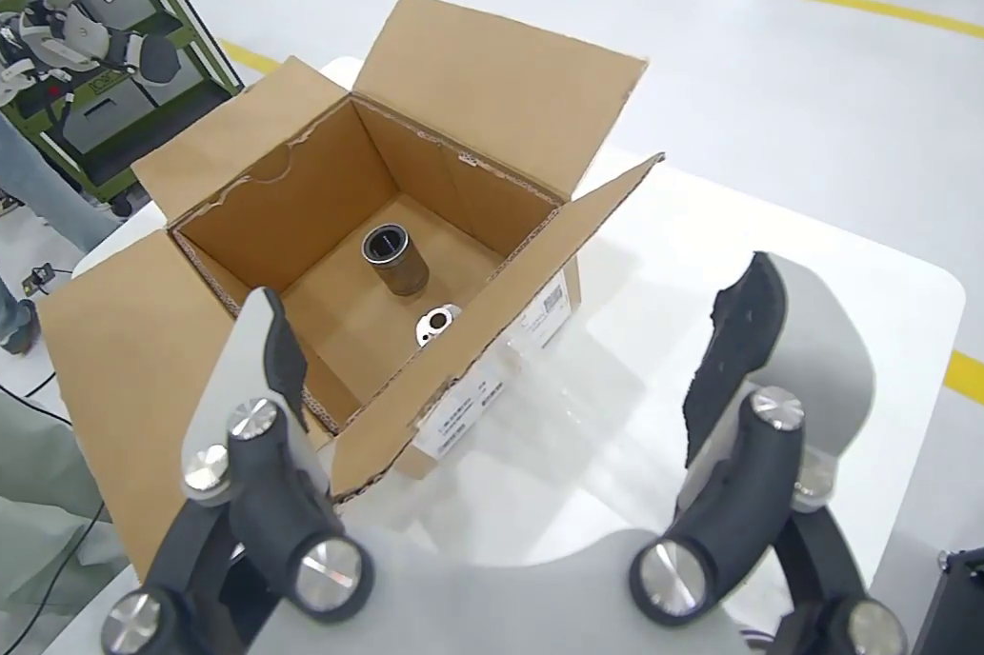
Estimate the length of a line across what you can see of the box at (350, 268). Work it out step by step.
True size: about 46.0 cm
Edge pixels: (83, 448), (641, 74)
Size in pixels = sqrt((641 - 83)^2 + (448 - 74)^2) = 672 px
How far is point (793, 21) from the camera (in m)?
1.78
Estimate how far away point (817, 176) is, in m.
1.31
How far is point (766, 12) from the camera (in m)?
1.84
